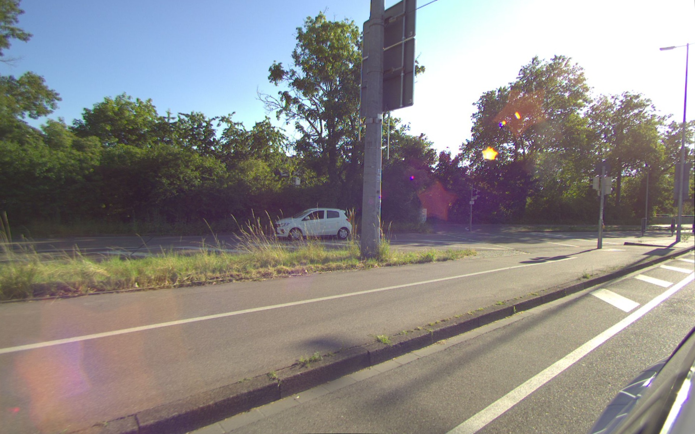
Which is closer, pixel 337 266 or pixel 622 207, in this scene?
pixel 337 266

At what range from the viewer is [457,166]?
122 feet

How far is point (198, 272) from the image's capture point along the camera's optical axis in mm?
6258

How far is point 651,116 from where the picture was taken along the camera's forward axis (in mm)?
40752

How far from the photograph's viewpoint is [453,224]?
3078cm

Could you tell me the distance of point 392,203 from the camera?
2535 cm

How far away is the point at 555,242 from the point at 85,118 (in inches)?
1107

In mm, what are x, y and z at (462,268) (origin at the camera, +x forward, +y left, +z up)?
(8539, -2834, -1276)

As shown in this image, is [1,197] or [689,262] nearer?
[689,262]

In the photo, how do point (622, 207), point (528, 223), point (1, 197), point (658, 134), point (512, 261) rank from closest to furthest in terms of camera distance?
point (512, 261)
point (1, 197)
point (528, 223)
point (658, 134)
point (622, 207)

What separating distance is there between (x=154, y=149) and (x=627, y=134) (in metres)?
43.3

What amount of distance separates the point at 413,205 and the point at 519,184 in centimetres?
1395

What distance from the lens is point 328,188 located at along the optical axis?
893 inches

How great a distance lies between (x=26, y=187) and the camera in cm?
1638

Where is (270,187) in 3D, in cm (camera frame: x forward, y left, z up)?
(2423, 491, 163)

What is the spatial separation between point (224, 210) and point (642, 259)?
18088 millimetres

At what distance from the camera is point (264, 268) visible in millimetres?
6901

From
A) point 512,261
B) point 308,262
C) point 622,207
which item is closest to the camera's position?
point 308,262

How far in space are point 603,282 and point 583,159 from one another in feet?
109

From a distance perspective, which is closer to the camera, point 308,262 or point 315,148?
point 308,262

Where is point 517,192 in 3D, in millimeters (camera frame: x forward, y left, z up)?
(35787, -17378, 1968)

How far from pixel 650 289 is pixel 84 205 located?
21.3m

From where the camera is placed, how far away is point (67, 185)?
17066 mm
